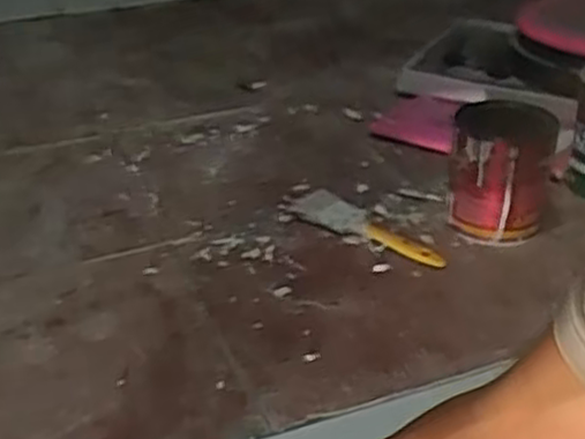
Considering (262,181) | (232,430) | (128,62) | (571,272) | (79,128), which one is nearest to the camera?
(232,430)

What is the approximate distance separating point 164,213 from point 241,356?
258 mm

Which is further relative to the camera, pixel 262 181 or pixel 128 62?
pixel 128 62

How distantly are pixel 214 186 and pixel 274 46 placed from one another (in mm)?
506

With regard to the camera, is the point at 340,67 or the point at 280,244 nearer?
the point at 280,244

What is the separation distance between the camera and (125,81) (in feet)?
4.155

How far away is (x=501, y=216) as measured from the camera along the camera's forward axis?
33.76 inches

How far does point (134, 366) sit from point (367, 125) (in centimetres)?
53.8

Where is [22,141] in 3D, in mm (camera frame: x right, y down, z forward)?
(-374, -108, 1099)

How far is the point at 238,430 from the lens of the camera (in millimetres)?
646

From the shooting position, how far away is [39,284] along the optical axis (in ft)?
2.662

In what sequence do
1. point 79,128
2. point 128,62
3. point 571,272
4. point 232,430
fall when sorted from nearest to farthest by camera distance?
point 232,430, point 571,272, point 79,128, point 128,62

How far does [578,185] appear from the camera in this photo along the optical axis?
3.167ft

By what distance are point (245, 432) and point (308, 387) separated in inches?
2.89

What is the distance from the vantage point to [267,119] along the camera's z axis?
45.29 inches

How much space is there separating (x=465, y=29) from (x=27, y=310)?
32.98 inches

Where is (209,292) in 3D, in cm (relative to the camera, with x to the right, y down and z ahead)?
(-8.3, 7.3, 80.8)

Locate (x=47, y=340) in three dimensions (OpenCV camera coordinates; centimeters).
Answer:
(-22.8, 11.2, 74.2)

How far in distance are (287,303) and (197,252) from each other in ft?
0.443

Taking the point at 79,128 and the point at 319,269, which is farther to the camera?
the point at 79,128

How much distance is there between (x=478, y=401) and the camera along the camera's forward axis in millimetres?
402

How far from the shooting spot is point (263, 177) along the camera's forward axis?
3.326 feet

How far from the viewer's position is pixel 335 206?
92.6cm
